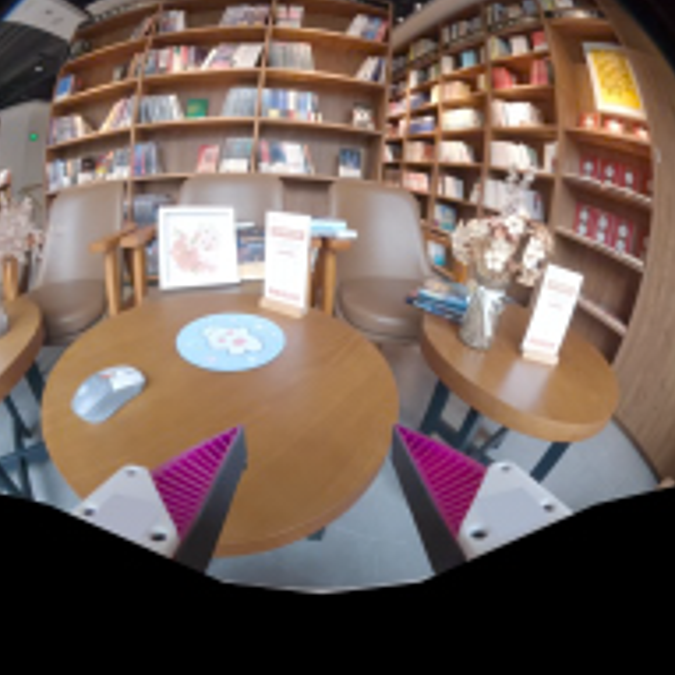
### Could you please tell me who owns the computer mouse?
Sorry, the photo can't show that.

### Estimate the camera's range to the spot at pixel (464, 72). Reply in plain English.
It's about 183.6 centimeters away.

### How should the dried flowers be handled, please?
Gently, holding the vase rather than the blooms.

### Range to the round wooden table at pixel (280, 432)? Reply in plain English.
The depth is 36.8 centimeters.

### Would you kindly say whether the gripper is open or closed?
It's open.

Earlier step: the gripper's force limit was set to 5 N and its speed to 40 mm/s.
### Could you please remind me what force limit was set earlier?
5 N.

